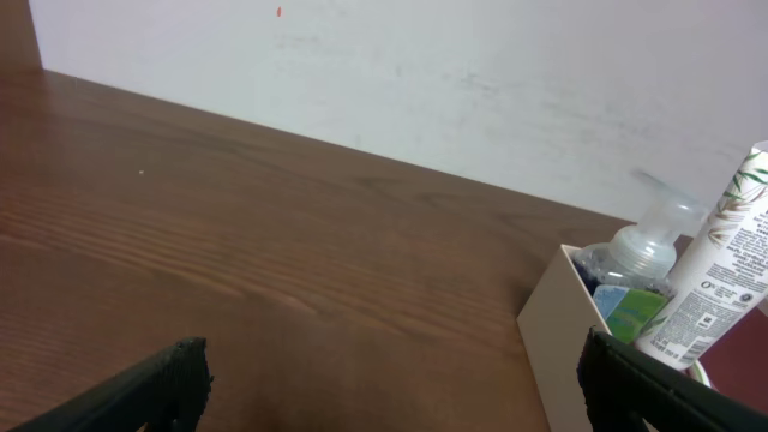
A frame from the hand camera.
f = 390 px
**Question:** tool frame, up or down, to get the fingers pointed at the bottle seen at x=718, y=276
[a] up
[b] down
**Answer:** [b] down

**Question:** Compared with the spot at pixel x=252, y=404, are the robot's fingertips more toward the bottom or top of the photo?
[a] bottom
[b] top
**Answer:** [b] top

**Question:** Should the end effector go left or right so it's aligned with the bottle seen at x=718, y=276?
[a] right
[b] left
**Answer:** [a] right

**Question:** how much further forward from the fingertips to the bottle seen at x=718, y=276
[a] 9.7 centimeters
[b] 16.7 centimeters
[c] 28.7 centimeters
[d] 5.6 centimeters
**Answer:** [b] 16.7 centimeters

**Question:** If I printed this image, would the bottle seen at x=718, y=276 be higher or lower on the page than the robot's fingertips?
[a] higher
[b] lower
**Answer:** [a] higher

